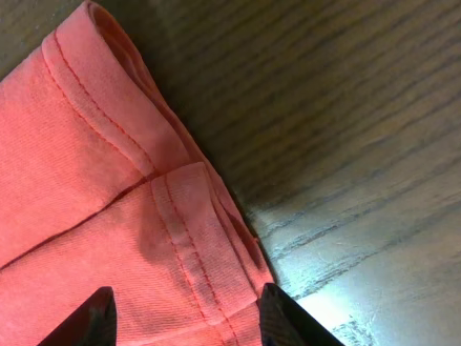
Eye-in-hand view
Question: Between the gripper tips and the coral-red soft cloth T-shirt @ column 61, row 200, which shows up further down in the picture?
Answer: the gripper tips

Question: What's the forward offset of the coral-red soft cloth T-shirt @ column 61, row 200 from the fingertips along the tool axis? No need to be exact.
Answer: about 4 cm

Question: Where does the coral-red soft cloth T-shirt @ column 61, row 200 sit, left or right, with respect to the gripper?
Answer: left

